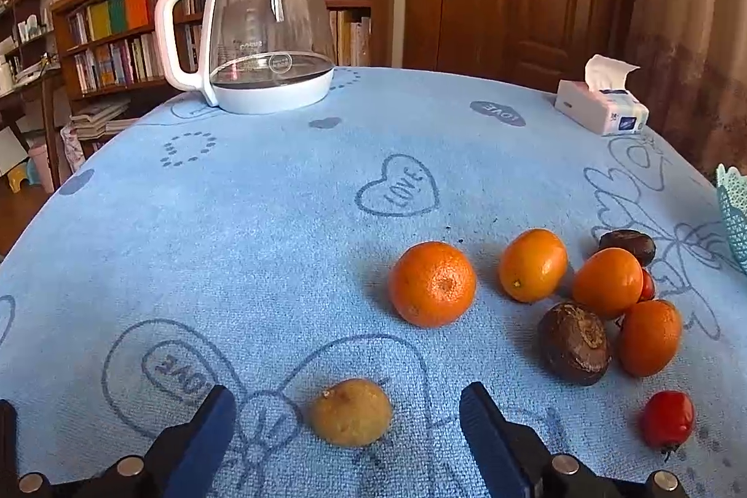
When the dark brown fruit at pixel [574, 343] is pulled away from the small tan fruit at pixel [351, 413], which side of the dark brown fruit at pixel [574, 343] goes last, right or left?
left
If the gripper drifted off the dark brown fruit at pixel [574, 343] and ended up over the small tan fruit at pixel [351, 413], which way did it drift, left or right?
left
